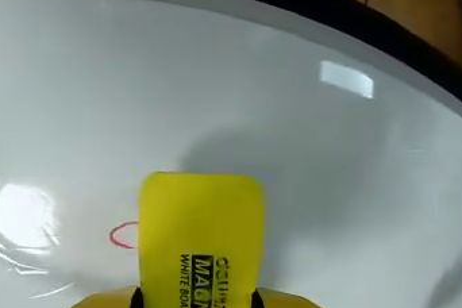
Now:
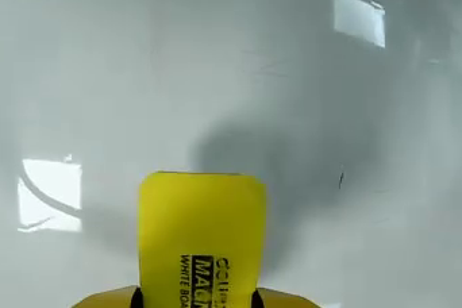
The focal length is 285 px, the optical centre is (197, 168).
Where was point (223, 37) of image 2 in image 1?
[103, 234]
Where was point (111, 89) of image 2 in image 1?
[8, 267]
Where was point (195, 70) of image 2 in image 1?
[76, 265]
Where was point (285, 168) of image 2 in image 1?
out of view
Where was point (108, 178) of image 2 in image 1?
out of view
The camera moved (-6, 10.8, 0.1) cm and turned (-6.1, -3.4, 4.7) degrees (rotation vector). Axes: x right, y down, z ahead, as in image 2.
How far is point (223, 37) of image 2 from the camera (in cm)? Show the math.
Same point in image 1: (103, 234)
Lens distortion: too large to triangulate
Depth ~ 16.5 cm
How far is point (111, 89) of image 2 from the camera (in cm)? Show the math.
Same point in image 1: (8, 267)
Lens distortion: too large to triangulate
Depth ~ 16.6 cm
